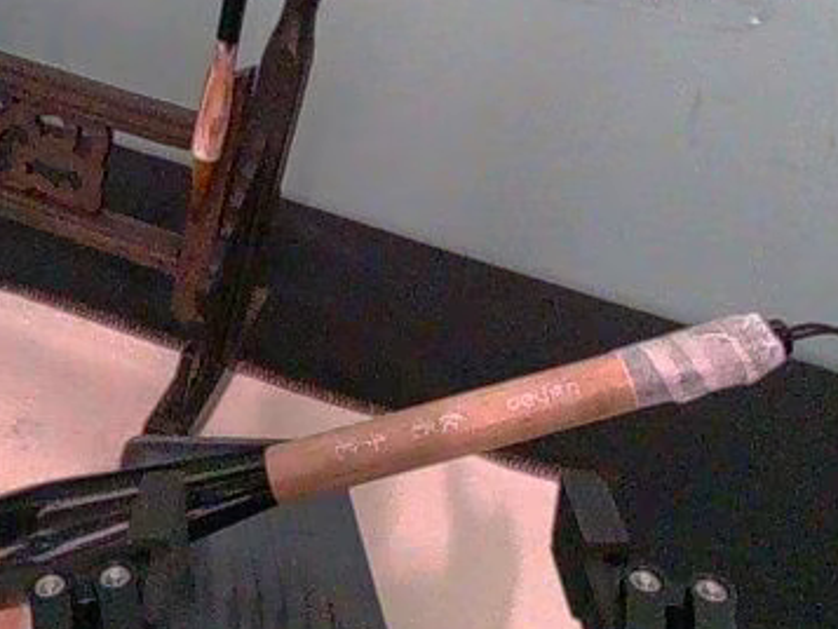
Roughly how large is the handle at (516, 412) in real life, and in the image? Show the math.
Real size ≈ 11.3 cm
Opposite edges: (270, 482), (780, 338)
Size in the image = √((780 − 270)² + (482 − 338)²) = 530 px
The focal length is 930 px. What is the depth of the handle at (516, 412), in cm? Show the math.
Distance = focal length × real size ÷ size in the image = 930 × 11.3 ÷ 530 = 19.8 cm
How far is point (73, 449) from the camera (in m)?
0.304
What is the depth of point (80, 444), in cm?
30.7
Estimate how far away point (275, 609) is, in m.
0.213
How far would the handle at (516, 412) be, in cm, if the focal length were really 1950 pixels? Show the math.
Distance = focal length × real size ÷ size in the image = 1950 × 11.3 ÷ 530 = 41.6 cm
